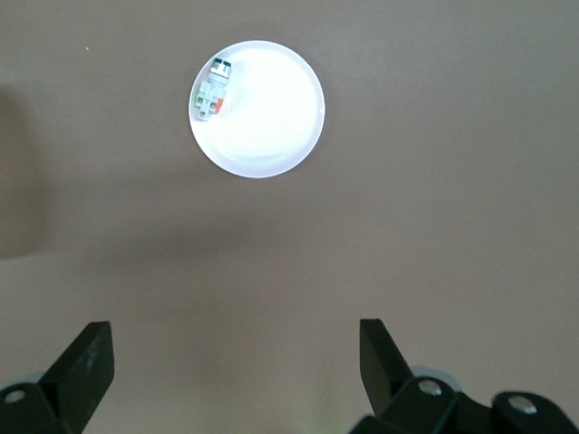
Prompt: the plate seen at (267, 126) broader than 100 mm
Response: yes

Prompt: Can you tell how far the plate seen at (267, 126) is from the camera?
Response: 58.7 cm

